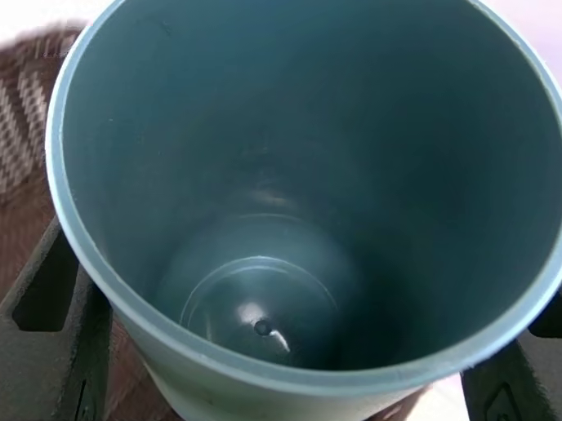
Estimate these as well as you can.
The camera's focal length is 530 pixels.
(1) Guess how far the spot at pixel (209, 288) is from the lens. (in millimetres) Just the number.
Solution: 159
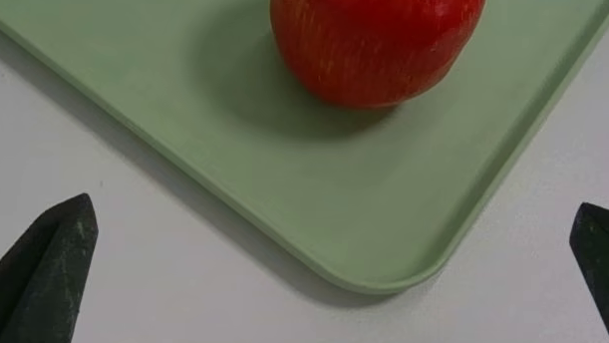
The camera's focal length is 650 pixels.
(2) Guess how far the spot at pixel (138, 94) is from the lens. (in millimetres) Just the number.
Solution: 259
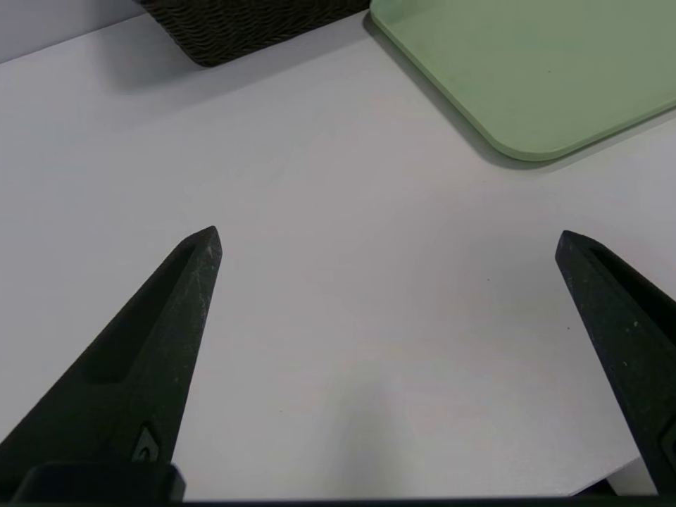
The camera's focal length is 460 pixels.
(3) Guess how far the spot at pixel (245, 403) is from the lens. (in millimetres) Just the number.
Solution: 248
